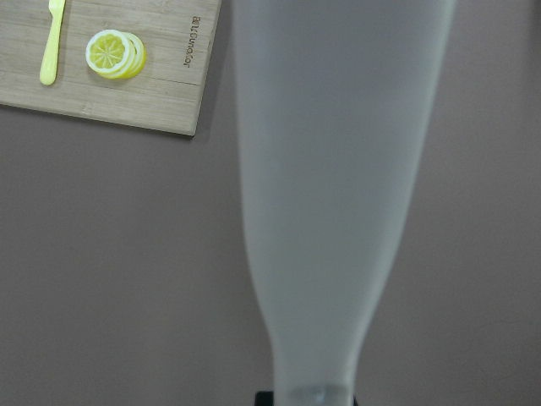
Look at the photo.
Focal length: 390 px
Report the depth value at the surface at x=476, y=375. Reply in plain English. 0.468 m.
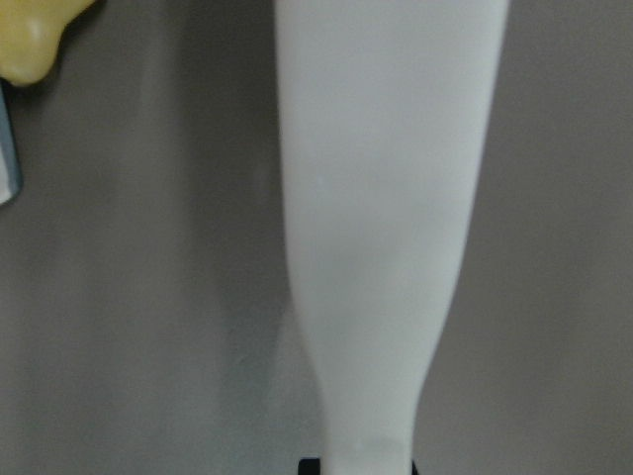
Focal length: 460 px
Report the depth value at the surface at x=205, y=43. Reply in plain English. 0.166 m.
